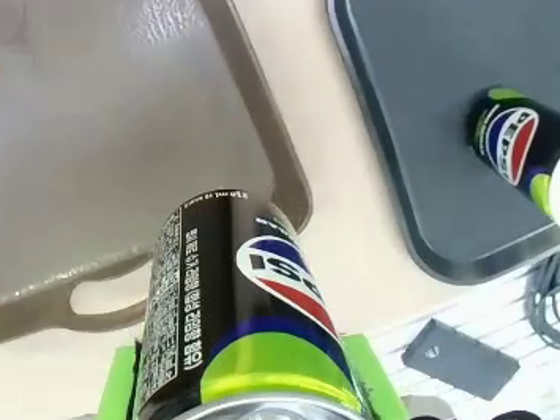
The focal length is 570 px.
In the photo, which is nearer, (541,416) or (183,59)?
(183,59)

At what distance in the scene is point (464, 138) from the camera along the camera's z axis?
0.374m

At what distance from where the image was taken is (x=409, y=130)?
368 millimetres

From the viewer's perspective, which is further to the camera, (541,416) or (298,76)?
(541,416)

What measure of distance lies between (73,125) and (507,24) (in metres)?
0.292

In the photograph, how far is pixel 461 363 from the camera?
0.640 m

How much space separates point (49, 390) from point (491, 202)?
0.381 m

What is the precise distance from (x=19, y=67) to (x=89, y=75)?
46mm

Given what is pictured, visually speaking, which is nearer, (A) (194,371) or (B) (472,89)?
(A) (194,371)

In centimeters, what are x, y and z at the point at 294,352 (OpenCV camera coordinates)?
(0.3, 2.7, 10.6)

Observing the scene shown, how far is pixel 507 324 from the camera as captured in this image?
64.0 cm

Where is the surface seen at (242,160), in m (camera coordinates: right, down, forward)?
(-0.024, -0.032, 0.366)

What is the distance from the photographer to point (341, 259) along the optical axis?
406 millimetres

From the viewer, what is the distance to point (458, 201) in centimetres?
39.3

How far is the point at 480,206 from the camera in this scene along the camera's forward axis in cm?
39.7

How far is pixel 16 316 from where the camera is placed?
38.6 centimetres

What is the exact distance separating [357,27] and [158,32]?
0.121 meters
